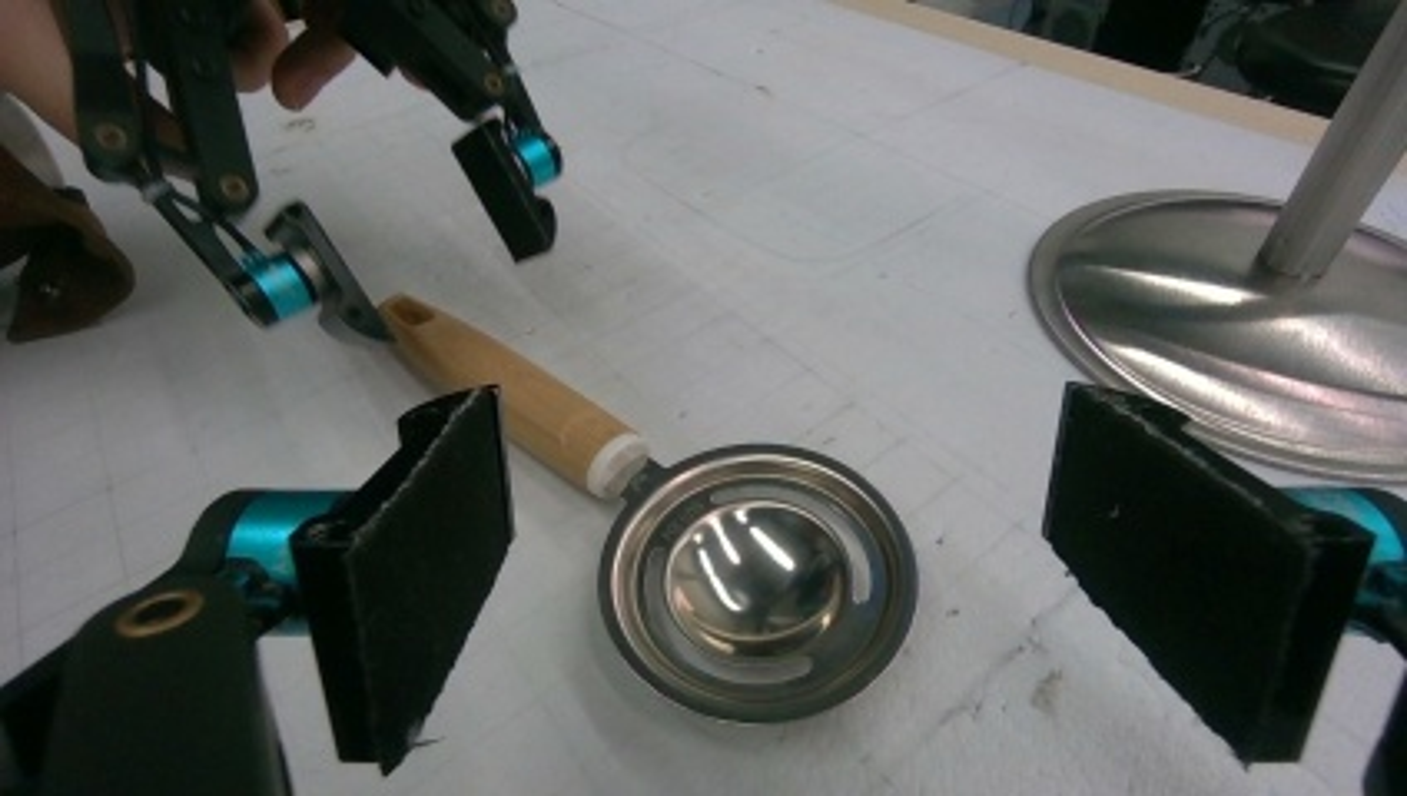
> For a two-finger grasp, how wide is the shiny metal bowl? (Unit: centimeters) Roughly is fine.
7cm
> Now find how far the shiny metal bowl at <758, 575> is from the handle at <565, 429>. (Unit: centimeters) Roughly is fine.
6cm
> From where this photo was taken, how far away is the shiny metal bowl? (Unit: centimeters) Roughly is fine.
17cm
